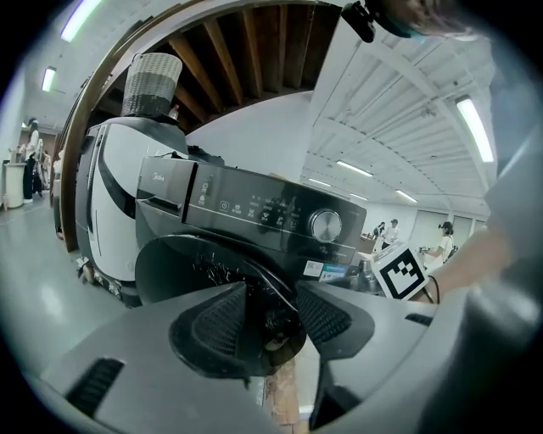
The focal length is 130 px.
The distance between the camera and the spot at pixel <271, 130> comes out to 1.5 metres.
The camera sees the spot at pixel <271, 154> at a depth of 1.6 metres.
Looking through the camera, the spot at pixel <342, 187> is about 5.3 metres away.
